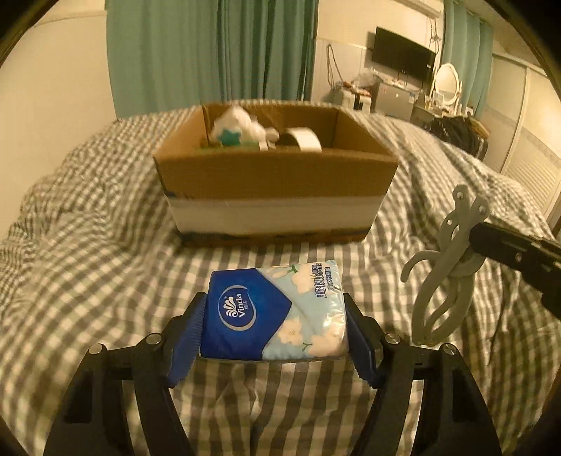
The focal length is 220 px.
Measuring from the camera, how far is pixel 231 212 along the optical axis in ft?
0.622

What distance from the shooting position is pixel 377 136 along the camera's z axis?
0.438 m

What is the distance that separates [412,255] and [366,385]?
169 mm

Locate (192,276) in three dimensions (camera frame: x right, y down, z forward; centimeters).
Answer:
(-7.7, 3.5, 19.5)

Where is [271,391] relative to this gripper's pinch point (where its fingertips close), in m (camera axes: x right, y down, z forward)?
(-0.001, 0.076, 0.000)

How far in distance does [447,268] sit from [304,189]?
5.11 inches

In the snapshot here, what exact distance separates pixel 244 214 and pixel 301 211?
0.051m

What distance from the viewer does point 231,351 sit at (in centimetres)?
8.9

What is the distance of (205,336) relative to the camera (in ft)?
0.309

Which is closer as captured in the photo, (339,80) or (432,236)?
(432,236)

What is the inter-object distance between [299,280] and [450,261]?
0.105 m

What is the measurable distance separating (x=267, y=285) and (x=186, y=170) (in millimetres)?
112

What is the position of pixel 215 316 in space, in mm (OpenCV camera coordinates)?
(-28, 38, 99)

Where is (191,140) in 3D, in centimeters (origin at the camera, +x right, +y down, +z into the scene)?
(-9.9, -12.2, 23.0)

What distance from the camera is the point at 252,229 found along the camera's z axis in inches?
8.18

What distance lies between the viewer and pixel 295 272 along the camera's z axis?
111mm

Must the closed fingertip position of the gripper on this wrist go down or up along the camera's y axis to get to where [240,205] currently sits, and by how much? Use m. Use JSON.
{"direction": "up", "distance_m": 0.065}

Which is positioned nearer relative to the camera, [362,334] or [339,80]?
[362,334]

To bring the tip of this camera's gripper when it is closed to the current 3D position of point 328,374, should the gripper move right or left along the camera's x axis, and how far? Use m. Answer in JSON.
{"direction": "right", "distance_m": 0.041}

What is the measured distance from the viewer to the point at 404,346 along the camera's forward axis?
66 mm

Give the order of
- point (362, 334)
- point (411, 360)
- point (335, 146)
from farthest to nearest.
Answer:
point (335, 146), point (362, 334), point (411, 360)

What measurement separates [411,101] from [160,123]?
6.729ft

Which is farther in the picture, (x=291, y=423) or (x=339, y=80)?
(x=339, y=80)

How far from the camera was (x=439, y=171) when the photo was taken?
1.134ft

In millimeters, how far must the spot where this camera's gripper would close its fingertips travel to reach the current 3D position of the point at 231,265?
92

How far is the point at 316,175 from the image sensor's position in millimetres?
169

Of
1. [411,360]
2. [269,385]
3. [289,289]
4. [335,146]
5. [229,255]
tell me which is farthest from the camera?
[335,146]
